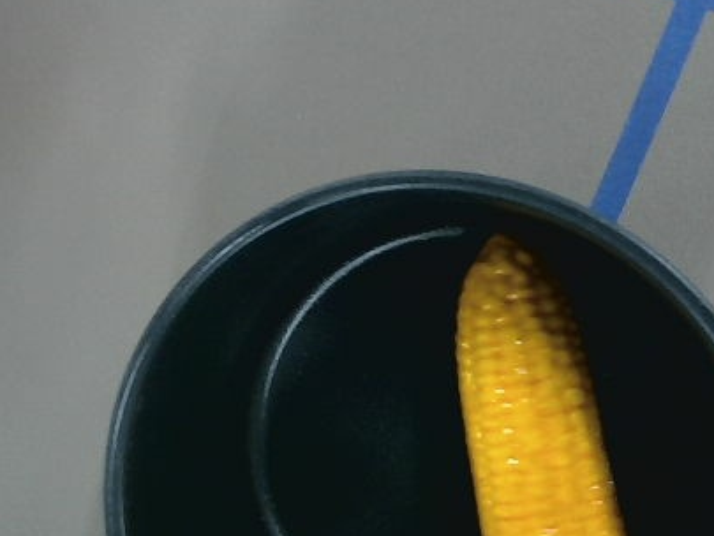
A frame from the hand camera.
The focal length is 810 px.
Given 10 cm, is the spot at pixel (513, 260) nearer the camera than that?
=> nope
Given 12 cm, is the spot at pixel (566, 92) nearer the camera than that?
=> nope
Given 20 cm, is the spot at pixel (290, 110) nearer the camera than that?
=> nope
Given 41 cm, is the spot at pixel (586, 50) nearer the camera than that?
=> yep
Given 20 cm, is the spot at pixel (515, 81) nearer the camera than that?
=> nope
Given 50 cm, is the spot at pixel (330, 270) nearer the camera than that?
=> yep
